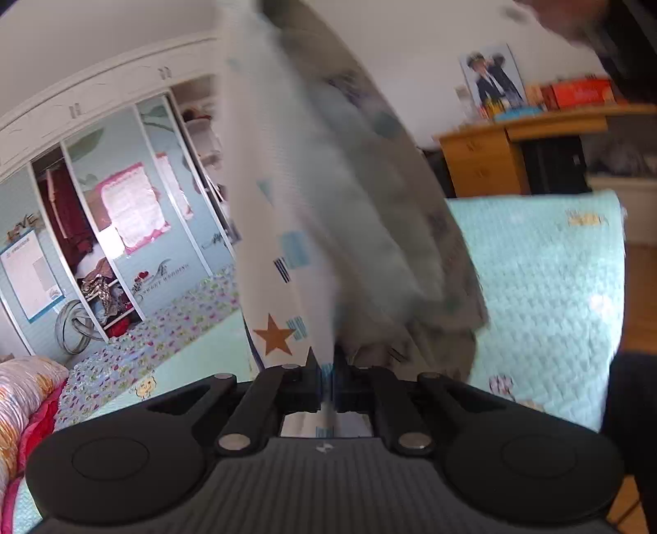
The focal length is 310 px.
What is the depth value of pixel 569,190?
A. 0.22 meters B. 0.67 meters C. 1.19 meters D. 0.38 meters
C
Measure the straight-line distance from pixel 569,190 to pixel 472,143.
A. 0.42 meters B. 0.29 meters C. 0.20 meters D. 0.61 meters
D
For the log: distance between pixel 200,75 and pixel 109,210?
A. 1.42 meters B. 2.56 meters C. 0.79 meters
A
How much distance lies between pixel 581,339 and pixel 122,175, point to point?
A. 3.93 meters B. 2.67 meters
B
